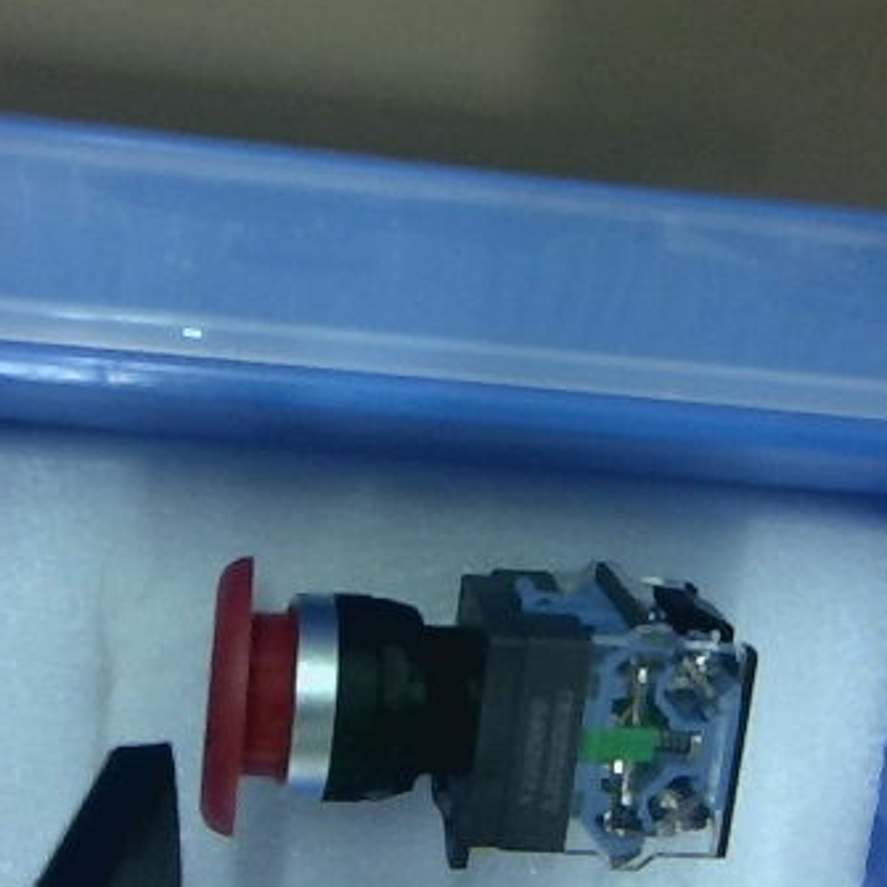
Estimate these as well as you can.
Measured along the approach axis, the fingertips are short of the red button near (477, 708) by 1.9 centimeters.
